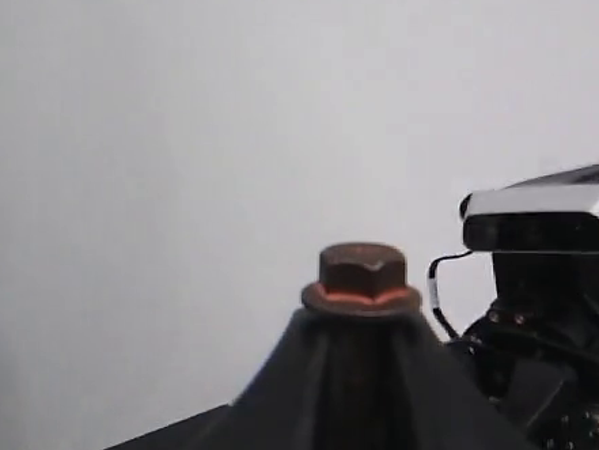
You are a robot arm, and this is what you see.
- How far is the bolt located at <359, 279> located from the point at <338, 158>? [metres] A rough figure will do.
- Approx. 0.75 m
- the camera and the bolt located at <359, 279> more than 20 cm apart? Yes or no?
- No
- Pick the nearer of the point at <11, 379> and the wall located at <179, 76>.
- The wall located at <179, 76>
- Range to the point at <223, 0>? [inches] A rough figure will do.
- Approx. 36 in
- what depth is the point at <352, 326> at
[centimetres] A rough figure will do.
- Approx. 11 cm
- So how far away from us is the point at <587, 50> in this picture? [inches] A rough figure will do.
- Approx. 27 in
